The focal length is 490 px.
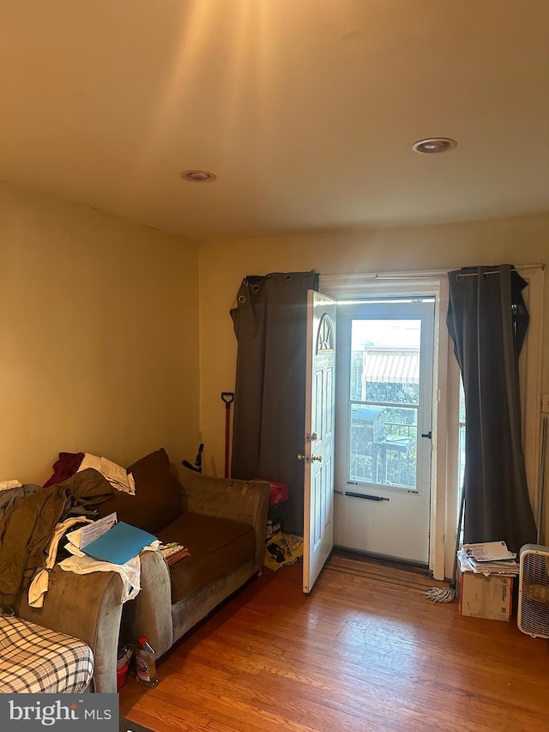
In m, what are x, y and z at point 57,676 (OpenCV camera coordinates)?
(-0.81, 1.16, 1.84)

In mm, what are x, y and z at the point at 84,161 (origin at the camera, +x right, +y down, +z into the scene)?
(-856, -920, 2221)

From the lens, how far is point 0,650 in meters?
1.93

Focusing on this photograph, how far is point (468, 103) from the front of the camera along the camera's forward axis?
1.62 meters

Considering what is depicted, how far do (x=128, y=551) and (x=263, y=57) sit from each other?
204cm

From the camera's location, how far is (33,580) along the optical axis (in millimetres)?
2176

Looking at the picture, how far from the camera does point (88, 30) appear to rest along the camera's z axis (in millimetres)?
1273

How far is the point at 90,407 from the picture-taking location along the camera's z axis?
309 centimetres

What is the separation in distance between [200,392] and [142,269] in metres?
1.21

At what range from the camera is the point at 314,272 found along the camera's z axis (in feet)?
12.1

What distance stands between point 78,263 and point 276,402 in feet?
5.53

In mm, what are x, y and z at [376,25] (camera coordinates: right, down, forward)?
(253, -848, 1228)

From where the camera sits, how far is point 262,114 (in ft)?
5.64

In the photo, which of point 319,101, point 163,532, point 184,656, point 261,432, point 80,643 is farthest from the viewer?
point 261,432

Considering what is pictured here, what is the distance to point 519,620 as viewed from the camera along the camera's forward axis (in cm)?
287

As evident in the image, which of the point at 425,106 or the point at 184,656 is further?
the point at 184,656

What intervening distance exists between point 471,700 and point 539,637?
0.78 metres

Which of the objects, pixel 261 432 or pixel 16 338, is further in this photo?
pixel 261 432

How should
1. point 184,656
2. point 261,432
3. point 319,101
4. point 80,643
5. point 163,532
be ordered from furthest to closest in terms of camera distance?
point 261,432
point 163,532
point 184,656
point 80,643
point 319,101

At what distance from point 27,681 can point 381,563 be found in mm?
2574

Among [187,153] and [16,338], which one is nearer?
[187,153]

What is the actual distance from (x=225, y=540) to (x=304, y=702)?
38.4 inches

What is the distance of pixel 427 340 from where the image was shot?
3535 millimetres
